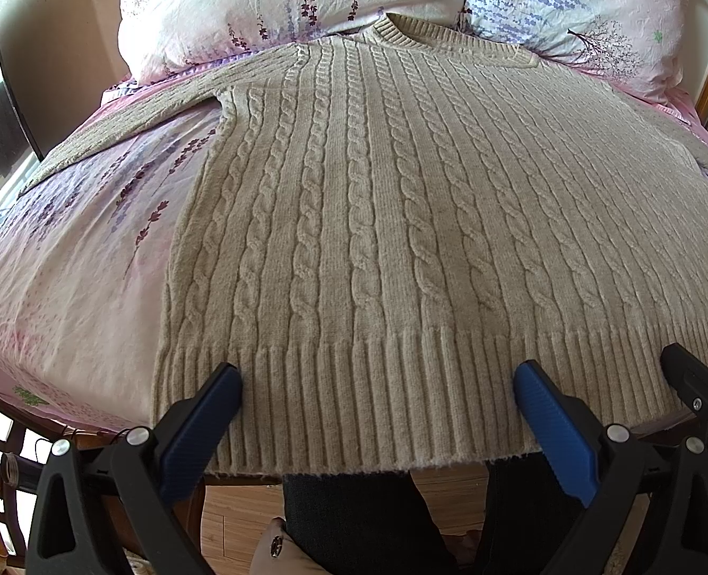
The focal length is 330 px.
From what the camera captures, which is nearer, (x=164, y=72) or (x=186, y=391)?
(x=186, y=391)

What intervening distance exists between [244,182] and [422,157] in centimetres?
10.3

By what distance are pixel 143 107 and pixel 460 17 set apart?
42.8 centimetres

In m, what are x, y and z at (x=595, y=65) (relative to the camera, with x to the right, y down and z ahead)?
(0.350, -0.329, 0.296)

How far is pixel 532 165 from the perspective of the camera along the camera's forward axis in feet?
0.567

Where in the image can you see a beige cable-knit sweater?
(381,207)

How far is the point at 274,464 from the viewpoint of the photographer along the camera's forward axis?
96 millimetres

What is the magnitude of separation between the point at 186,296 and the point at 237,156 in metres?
0.105

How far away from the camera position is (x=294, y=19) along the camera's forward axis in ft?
0.997

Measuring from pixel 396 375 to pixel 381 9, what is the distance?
42.8cm

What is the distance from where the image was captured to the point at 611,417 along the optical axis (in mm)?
91

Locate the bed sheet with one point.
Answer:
[79,270]

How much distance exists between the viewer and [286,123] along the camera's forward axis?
0.691 feet

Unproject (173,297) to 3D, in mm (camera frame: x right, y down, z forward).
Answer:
(-80, 5, 129)

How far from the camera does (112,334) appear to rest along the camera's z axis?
132 mm

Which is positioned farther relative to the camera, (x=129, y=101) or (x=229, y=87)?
(x=129, y=101)

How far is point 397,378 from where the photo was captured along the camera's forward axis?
0.106 meters

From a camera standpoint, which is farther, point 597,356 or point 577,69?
point 577,69

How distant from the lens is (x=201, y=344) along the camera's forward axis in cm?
11.8
